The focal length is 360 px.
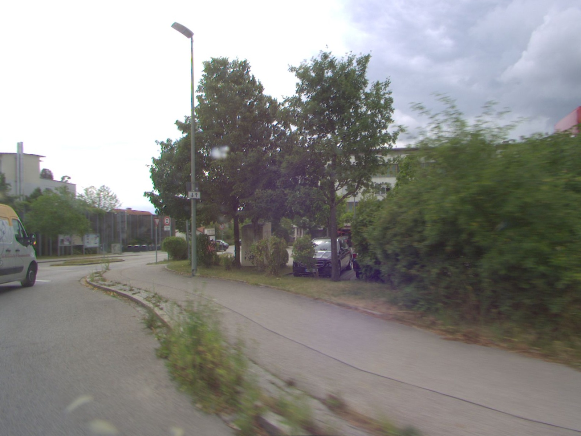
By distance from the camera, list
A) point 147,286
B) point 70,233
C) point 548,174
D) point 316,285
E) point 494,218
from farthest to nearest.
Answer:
point 70,233
point 147,286
point 316,285
point 548,174
point 494,218

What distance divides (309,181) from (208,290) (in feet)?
19.2

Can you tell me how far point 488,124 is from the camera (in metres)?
4.35

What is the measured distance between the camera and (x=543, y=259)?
393 cm

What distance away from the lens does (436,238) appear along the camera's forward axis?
16.4 feet

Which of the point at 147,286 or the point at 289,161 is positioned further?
the point at 289,161

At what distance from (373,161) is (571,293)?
7.72m

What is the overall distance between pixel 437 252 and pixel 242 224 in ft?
45.5

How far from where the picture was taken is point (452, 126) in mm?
4307

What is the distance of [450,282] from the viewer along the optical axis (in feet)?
16.4

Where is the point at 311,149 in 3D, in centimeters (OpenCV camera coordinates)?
(74, -226, 1221)

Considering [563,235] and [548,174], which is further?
[548,174]

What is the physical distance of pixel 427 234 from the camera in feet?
17.0

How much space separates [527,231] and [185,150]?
507 inches

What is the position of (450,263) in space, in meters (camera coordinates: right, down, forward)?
(2.34, 0.64, 5.11)

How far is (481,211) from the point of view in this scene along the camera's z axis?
14.8 ft

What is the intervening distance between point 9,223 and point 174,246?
1474cm

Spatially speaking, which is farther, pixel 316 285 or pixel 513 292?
pixel 316 285

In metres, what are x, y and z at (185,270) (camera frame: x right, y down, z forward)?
(-3.94, 1.90, 13.51)

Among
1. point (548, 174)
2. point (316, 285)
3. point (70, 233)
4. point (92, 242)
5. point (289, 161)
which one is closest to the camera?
point (548, 174)

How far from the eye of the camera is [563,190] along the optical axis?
3.89 m

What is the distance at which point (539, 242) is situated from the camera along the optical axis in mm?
3884

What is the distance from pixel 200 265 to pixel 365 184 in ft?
28.3
